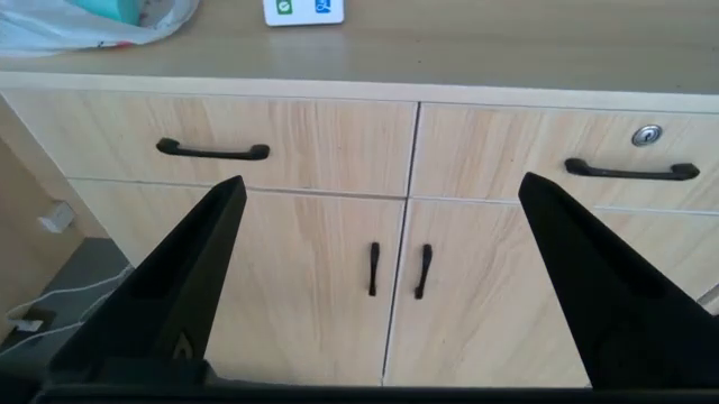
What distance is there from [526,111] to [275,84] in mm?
257

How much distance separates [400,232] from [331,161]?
162 millimetres

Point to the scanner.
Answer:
(303, 9)

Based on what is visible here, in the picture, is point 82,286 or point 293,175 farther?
point 82,286

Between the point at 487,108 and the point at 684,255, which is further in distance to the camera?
the point at 684,255

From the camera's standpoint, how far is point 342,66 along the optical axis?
1.268 ft

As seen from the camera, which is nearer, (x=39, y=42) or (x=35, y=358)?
(x=39, y=42)

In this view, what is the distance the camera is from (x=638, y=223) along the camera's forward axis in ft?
1.70

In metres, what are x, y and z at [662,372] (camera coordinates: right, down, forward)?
(0.054, 0.030, 0.066)

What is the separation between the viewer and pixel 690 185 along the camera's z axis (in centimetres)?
46.0

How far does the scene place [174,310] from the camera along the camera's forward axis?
0.07 meters

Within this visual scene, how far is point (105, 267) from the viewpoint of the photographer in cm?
130.5

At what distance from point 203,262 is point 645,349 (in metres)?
0.09

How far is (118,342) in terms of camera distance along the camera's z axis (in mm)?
64

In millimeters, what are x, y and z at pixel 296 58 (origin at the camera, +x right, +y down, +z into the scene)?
(-69, -161, 399)

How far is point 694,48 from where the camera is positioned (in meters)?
0.43

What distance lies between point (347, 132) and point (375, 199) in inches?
4.44

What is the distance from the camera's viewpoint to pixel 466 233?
0.53m
